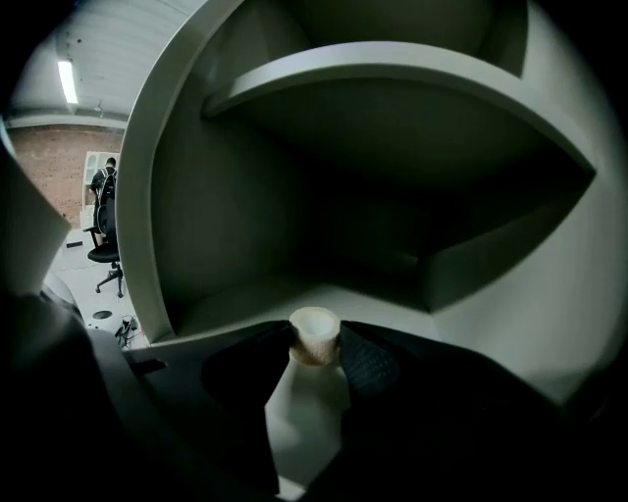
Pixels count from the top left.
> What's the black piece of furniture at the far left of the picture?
It's a black office chair on a wheeled base.
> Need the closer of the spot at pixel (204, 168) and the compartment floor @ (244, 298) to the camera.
spot at pixel (204, 168)
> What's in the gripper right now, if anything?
a small pale cylindrical object
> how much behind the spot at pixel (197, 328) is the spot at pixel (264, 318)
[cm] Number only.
4.1
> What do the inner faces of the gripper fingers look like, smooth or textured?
The right finger has a fine textured, grid-like surface.
